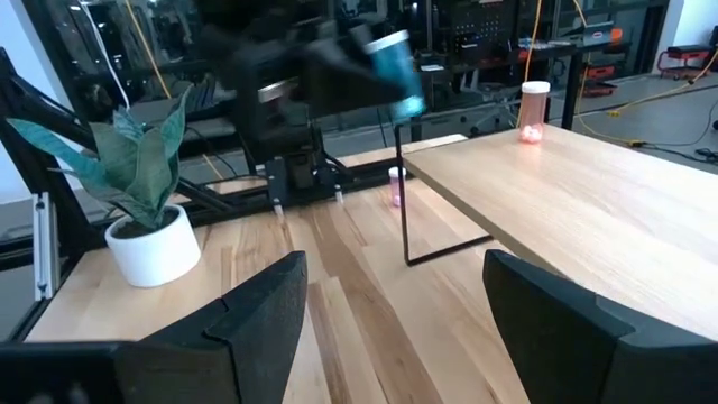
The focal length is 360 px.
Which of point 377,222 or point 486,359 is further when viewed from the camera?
point 377,222

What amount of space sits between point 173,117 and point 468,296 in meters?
0.422

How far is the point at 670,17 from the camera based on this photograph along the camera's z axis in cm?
425.6

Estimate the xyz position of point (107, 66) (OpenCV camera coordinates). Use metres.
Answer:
(-2.188, -1.134, 3.047)

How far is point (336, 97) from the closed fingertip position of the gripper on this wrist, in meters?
0.189

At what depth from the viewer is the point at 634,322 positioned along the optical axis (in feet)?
0.207

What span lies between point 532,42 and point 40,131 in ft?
8.435

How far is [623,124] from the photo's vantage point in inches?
128.00

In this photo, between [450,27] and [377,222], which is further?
[450,27]

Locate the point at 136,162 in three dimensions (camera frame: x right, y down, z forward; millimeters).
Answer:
(-258, -44, 405)

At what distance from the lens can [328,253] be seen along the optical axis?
505 mm

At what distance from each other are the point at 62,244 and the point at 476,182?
607 mm

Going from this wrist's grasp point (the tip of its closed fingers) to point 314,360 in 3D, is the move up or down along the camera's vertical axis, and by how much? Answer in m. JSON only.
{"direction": "down", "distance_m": 0.134}

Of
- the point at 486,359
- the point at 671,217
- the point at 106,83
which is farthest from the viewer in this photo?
the point at 106,83

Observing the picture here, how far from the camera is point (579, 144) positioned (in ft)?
1.258

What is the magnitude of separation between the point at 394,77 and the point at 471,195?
0.378ft

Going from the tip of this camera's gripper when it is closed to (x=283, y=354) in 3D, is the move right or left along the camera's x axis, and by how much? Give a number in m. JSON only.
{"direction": "left", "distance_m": 0.030}

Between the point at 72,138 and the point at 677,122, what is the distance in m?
4.093

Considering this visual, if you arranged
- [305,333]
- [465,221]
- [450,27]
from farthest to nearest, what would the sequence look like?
[450,27] > [465,221] > [305,333]

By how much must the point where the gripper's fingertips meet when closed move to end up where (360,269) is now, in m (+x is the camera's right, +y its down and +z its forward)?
(-0.018, 0.069, 0.356)

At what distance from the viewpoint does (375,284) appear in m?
0.438

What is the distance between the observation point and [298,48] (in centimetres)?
25.2

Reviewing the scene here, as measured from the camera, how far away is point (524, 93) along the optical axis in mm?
385

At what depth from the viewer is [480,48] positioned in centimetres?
223.4

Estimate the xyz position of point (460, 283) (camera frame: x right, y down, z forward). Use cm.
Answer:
(10.9, 9.5, 42.3)

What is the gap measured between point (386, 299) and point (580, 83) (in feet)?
10.459

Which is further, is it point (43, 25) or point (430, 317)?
point (43, 25)
